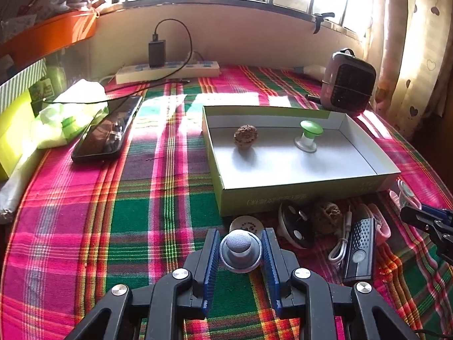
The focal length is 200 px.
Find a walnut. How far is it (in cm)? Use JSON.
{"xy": [246, 135], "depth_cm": 23.0}
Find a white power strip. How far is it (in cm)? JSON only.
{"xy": [141, 72], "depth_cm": 38.8}
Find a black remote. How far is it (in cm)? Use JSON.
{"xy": [359, 261], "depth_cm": 14.1}
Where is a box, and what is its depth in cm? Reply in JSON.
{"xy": [261, 167], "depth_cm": 23.1}
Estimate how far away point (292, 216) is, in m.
0.163
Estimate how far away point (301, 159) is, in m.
0.253
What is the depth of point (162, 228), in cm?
16.4
